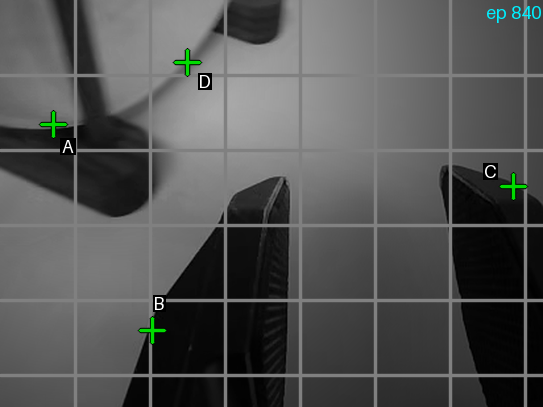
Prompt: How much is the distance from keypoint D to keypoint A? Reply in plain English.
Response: Straight line: 62 mm.

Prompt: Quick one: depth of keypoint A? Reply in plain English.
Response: I'd estimate 146 mm.

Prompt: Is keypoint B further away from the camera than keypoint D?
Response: no

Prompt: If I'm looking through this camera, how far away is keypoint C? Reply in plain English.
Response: Maybe 80 mm.

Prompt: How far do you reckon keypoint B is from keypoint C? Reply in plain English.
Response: 58 mm or so.

